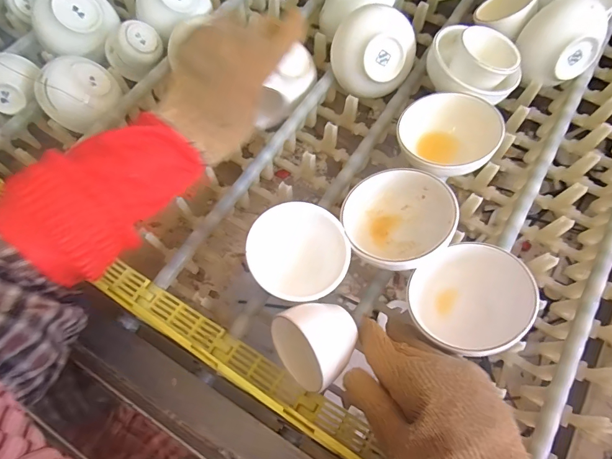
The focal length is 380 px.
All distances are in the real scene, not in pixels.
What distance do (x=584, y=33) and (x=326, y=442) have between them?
0.55m

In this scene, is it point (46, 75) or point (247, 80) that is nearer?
point (247, 80)

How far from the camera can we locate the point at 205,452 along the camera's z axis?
0.32m

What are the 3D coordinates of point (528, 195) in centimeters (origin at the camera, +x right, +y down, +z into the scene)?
(27.0, -4.1, 45.2)

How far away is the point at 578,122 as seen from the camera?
56.0 centimetres

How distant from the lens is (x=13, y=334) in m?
0.23

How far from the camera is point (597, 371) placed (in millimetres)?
397

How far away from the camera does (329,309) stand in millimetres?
341

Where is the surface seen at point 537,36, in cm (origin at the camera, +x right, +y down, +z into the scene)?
(30.0, -24.9, 49.3)

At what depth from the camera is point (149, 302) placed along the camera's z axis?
0.40 metres

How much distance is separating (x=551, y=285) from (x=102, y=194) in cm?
48.8

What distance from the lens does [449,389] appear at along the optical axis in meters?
0.27

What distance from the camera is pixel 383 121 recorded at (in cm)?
50.4

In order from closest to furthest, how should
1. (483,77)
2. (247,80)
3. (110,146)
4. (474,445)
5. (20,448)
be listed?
(20,448)
(474,445)
(110,146)
(247,80)
(483,77)

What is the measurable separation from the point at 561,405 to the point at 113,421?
0.42 meters

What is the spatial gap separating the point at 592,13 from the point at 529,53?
74 mm

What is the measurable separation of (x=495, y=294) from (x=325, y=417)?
0.20 metres

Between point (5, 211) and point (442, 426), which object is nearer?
point (442, 426)

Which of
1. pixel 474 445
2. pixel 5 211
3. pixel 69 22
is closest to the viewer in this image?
pixel 474 445

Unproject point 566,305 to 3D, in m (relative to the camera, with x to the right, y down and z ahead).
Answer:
(0.299, 0.088, 0.421)

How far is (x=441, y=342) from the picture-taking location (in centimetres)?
33.8

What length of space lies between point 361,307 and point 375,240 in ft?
0.26

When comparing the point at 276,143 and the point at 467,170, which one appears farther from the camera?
the point at 276,143
